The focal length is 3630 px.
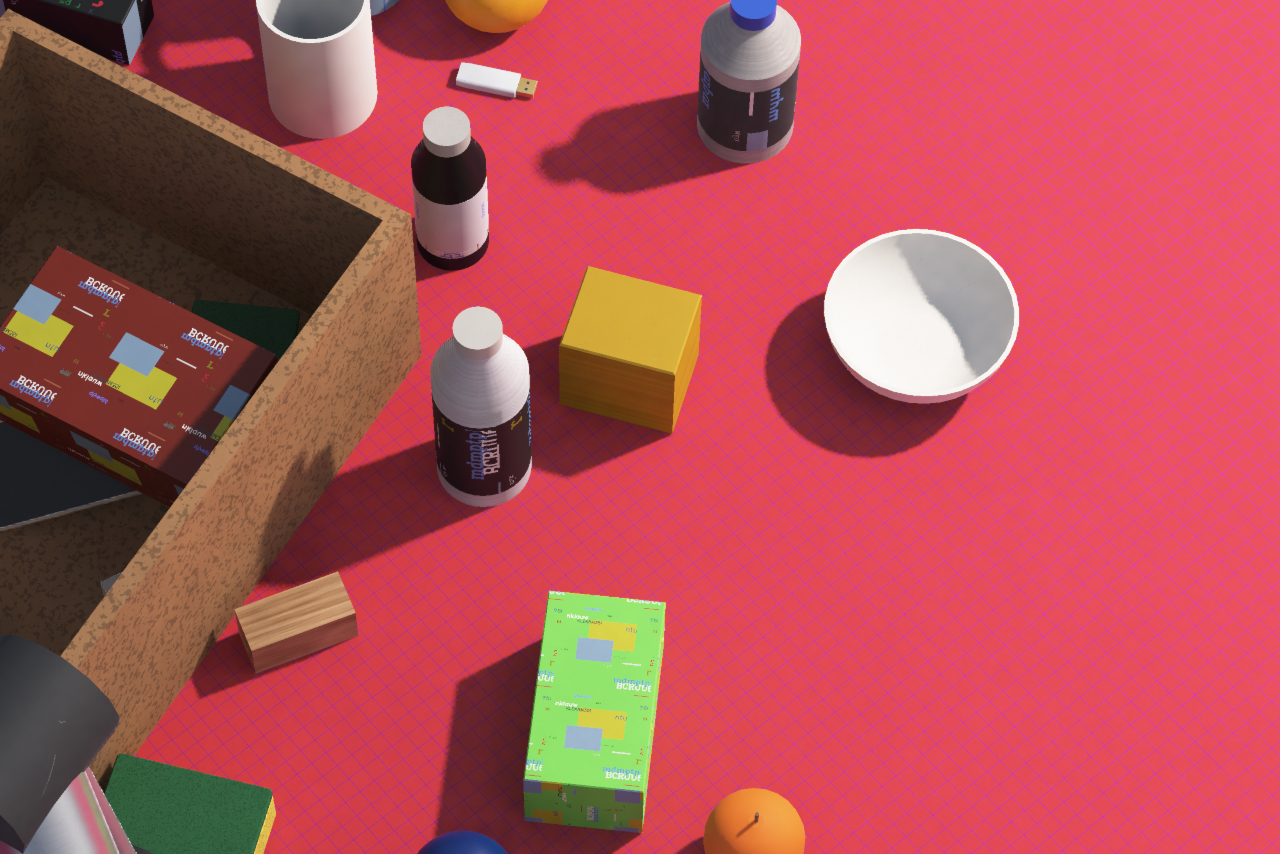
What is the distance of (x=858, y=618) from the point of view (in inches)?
89.69

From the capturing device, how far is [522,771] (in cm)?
222.4

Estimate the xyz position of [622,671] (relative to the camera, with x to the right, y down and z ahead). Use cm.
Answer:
(-1.1, 14.7, 218.9)

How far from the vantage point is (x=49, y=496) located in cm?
229.0

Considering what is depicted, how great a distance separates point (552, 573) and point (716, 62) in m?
0.353

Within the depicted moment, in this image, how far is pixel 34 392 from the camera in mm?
2226

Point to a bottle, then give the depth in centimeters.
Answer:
(450, 192), 231.8 centimeters

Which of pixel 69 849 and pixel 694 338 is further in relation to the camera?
pixel 694 338

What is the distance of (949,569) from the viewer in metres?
2.296

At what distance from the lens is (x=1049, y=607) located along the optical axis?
2.284m

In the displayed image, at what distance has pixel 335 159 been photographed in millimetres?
2441

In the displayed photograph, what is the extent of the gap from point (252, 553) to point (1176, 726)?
0.582 m

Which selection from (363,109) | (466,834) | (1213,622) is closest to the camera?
(466,834)

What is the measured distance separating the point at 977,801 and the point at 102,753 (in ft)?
1.742

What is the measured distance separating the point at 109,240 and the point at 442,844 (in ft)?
1.687

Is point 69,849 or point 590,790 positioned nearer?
point 69,849

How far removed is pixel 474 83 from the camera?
97.01 inches

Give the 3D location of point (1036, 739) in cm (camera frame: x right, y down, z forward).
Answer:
(24.5, 19.3, 223.9)
